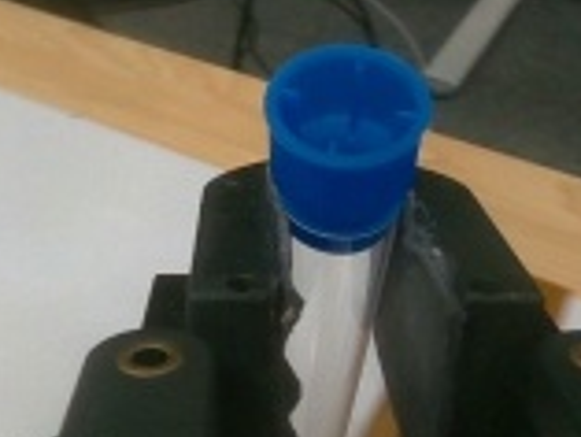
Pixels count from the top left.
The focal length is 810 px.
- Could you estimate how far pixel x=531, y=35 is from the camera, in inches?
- It's 63.5 in away.
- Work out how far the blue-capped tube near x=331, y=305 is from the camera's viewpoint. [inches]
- Around 3.4 in.
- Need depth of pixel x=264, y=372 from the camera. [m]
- I'd say 0.078 m.
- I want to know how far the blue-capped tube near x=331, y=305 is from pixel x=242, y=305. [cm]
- 1.4 cm
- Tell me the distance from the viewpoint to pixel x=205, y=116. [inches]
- Pixel x=205, y=116 sits about 17.5 in away.
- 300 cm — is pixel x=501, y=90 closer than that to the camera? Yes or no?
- Yes
